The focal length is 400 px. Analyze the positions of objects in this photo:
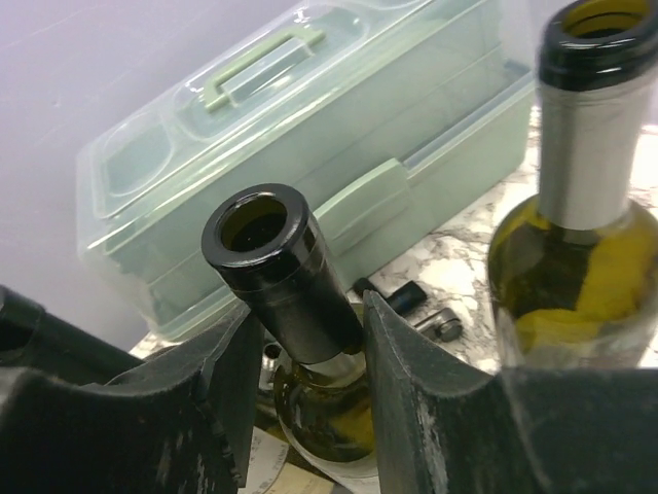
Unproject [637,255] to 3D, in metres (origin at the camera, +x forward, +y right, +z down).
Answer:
(0.147, 0.113, 0.002)

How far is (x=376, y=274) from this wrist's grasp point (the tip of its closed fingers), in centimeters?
29.3

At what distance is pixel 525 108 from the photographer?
1.246 feet

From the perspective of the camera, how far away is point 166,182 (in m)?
0.29

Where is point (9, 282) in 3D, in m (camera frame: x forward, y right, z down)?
(0.428, -0.347, 0.035)

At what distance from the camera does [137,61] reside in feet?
1.39

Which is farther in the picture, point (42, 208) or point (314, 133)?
point (42, 208)

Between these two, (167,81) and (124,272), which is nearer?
(124,272)

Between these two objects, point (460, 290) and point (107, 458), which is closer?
point (107, 458)

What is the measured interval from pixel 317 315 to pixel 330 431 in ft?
0.18

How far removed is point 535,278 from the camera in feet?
0.54

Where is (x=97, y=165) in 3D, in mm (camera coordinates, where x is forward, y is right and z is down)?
(359, -211, -76)

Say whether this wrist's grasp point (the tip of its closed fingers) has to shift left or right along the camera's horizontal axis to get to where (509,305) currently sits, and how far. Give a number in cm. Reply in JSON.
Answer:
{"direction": "right", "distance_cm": 8.6}

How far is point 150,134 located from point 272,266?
31.5cm

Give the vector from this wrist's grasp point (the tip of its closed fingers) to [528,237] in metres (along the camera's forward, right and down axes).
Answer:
(0.016, 0.087, -0.025)

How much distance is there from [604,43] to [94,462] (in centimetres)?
12.8

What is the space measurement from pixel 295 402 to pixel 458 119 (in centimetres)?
29.5

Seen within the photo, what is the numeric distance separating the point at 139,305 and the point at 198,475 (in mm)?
294

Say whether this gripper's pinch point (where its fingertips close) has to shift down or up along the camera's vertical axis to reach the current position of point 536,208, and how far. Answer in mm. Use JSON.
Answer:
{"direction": "up", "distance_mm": 36}

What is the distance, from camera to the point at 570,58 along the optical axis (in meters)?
0.10

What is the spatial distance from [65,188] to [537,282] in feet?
1.51

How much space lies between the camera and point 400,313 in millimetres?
383

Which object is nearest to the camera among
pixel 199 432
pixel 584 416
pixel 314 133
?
pixel 584 416

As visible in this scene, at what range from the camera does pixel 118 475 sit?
0.164ft

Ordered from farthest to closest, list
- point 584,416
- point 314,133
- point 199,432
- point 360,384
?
1. point 314,133
2. point 360,384
3. point 199,432
4. point 584,416

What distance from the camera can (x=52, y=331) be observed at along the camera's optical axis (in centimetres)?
14.0

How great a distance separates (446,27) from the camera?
31.1cm
